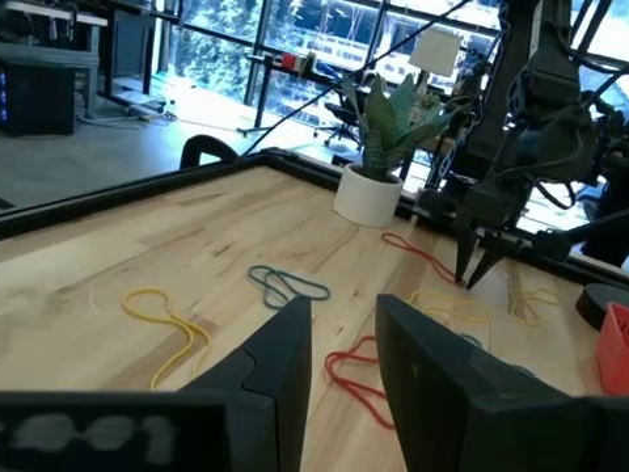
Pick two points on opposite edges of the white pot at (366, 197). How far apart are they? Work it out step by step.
Physical span ≈ 9.8 cm
Opposite edges: (338, 187), (396, 206)
Apparent span = sqrt((396 - 338)^2 + (206 - 187)^2) = 61 px
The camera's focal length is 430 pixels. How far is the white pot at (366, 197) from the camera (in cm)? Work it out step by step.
Depth = focal length * physical span / apparent span = 430 * 9.8 / 61 = 69.1 cm
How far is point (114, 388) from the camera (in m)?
0.278
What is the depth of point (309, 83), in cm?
387.3
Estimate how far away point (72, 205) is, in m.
0.456
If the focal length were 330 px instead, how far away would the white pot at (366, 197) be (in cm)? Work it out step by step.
Depth = focal length * physical span / apparent span = 330 * 9.8 / 61 = 53.0 cm
